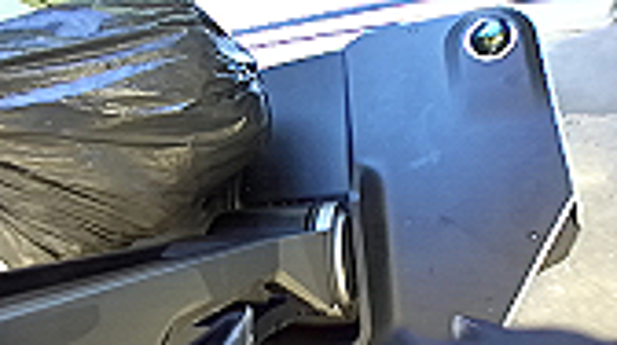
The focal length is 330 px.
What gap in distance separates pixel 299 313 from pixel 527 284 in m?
0.237

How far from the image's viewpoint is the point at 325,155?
0.480 metres

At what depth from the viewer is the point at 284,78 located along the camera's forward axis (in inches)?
20.75

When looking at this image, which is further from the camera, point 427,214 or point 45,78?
point 427,214

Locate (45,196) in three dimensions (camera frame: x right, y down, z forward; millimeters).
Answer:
(-210, 19, 266)

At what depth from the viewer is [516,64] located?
1.275 feet

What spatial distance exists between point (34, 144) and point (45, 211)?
0.180 ft

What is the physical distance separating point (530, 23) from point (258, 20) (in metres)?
0.589

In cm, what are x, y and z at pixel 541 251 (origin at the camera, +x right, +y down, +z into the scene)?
(24.4, 8.3, 34.5)

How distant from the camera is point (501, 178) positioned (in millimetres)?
375

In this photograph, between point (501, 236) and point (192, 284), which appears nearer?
point (192, 284)

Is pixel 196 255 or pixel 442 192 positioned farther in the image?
pixel 442 192

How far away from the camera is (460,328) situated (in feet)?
0.327

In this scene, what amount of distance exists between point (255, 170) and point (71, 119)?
0.948 feet

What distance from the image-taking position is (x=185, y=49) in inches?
11.74

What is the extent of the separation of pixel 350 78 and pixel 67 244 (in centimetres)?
38.3

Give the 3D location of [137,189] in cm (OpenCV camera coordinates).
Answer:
(-14.7, 1.5, 28.8)

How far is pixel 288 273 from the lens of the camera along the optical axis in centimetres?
29.2

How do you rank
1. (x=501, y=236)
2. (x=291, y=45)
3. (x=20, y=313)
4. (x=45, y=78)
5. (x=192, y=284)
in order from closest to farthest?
(x=20, y=313) < (x=192, y=284) < (x=45, y=78) < (x=501, y=236) < (x=291, y=45)

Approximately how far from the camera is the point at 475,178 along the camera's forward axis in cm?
38.4

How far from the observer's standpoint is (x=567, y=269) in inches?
22.85

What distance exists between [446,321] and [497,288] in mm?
65

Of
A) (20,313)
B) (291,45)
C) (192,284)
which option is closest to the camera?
(20,313)
